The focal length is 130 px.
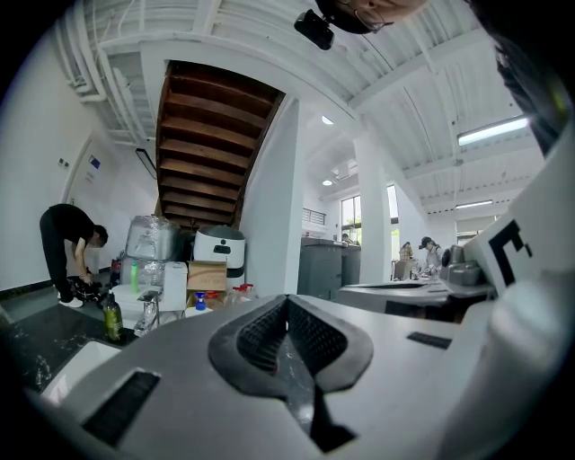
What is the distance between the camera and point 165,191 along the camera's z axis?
5.075ft

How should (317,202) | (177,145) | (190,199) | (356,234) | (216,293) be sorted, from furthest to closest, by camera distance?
(317,202)
(356,234)
(190,199)
(177,145)
(216,293)

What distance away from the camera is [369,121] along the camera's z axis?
1.267 m

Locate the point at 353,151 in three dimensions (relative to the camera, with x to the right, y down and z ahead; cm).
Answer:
(258.0, -309.0, 460.6)

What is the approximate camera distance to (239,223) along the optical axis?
229.6 cm

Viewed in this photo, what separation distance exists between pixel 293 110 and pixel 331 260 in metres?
1.463

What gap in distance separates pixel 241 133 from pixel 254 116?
249mm

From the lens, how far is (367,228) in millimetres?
1166

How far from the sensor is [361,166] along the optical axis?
4.174 ft

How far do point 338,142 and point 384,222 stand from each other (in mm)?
4676

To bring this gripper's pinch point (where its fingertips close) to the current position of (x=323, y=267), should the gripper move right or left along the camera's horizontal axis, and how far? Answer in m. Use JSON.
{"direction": "right", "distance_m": 0.283}

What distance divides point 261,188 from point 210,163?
0.780m

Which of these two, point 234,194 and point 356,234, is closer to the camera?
point 234,194

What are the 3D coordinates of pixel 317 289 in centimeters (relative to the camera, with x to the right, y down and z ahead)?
(23.2, 47.5, 99.9)

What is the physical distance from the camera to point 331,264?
1.109 meters

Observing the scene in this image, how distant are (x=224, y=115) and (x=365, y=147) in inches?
59.99

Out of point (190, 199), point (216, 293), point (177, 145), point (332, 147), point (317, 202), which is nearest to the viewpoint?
point (216, 293)

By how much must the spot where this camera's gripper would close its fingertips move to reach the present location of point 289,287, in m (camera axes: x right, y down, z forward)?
(0.002, 0.289, 0.657)

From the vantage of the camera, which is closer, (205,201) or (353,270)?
(353,270)

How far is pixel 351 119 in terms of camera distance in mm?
1099

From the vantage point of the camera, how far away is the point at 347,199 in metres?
6.629

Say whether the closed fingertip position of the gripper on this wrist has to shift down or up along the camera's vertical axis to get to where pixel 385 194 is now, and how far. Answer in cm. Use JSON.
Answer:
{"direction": "up", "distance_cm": 39.3}

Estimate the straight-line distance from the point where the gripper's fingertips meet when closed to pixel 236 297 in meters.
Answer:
1.007

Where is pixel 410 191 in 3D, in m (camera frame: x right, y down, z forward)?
(2.663, -0.825, 2.308)

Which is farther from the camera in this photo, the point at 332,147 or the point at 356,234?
the point at 356,234

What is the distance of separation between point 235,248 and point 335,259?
93.6cm

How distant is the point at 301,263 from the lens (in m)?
1.039
